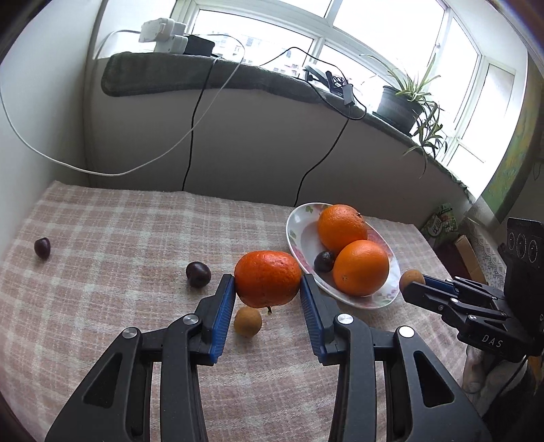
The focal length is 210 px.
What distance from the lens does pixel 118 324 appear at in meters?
0.131

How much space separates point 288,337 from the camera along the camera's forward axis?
0.179 meters

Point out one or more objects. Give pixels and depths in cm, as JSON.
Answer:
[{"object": "potted plant", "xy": [401, 101], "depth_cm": 41.8}, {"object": "pink checked cloth", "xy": [101, 306], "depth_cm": 13.4}, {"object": "tangerine", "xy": [268, 278], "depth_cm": 10.8}, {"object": "dark plum", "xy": [324, 260], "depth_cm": 23.3}, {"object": "flowered white plate", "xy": [295, 231], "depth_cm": 25.9}]

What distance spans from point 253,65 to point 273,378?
0.439 metres

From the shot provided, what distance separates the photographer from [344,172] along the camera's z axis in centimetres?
47.3

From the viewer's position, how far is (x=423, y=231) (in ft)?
2.467

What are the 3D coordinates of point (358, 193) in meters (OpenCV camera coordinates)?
(0.246, -0.090, 0.530)

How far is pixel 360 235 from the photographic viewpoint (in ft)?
0.814

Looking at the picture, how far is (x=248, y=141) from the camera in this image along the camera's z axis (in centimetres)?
37.3

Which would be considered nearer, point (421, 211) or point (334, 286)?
point (334, 286)

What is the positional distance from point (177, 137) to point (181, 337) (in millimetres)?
360

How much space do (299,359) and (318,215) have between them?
20.4 cm

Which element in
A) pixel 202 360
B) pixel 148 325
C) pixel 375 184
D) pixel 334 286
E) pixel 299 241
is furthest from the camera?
pixel 375 184

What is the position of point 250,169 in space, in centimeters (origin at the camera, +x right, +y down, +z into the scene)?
(-3.6, -11.5, 41.1)

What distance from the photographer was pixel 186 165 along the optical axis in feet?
1.217

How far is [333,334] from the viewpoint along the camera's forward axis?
0.237 feet

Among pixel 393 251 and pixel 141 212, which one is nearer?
pixel 141 212

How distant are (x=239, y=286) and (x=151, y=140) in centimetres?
35.1
